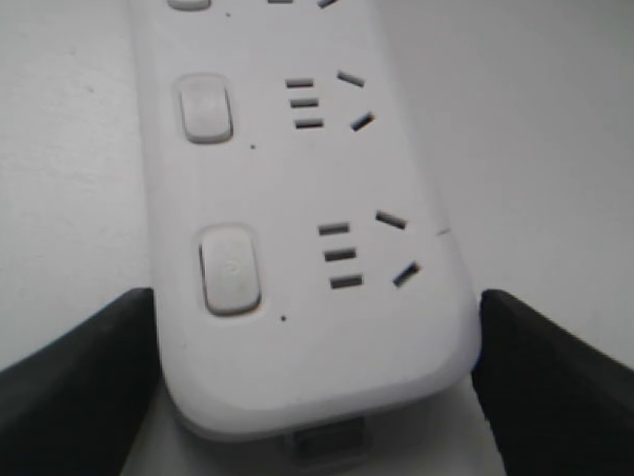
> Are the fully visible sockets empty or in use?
The fully visible sockets are empty, with no plugs in them.
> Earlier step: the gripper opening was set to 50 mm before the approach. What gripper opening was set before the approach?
The gripper opening was set to 50 mm.
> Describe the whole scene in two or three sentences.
A white power strip with rounded corners lies on a pale, plain surface, with a column of sockets and a column of white buttons along its top. Two dark, blurry gripper fingers reach in from the lower left and lower right, on either side of its near end.
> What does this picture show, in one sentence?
It shows a white power strip on a light surface, with dark gripper fingers on both sides of its near end.
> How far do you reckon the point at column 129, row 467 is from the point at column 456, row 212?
113 millimeters
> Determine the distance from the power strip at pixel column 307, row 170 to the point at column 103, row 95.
77 millimeters
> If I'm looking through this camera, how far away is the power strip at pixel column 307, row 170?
124 millimeters
